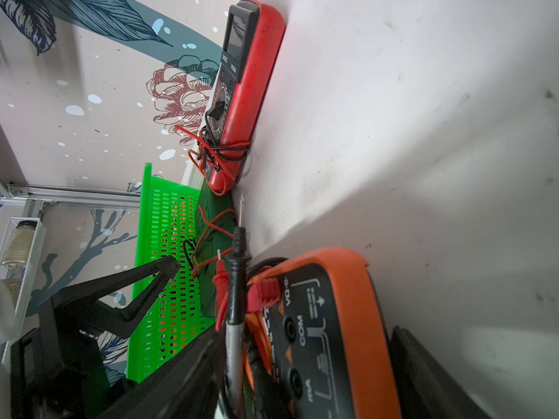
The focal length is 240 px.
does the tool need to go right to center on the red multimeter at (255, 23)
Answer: No
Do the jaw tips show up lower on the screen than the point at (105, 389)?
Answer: No
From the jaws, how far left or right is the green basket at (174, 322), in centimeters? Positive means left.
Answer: 16.0
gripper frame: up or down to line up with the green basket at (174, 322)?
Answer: down
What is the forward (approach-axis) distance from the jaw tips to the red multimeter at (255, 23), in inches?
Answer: 7.5
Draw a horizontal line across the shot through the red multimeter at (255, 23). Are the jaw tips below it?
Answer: Yes
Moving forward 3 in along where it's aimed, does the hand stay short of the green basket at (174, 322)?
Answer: Yes
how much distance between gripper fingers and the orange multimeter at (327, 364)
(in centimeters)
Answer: 1.6
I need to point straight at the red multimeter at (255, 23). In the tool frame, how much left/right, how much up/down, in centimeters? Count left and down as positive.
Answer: 4.6, -13.1
